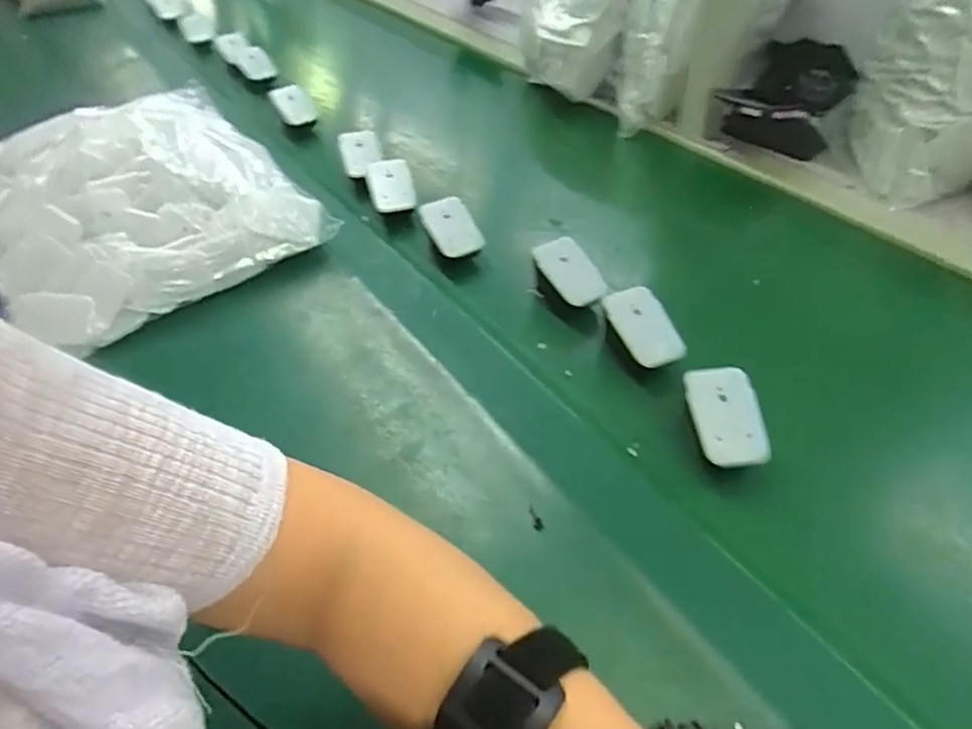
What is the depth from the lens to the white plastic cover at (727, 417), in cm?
43.1
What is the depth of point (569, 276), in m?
0.571
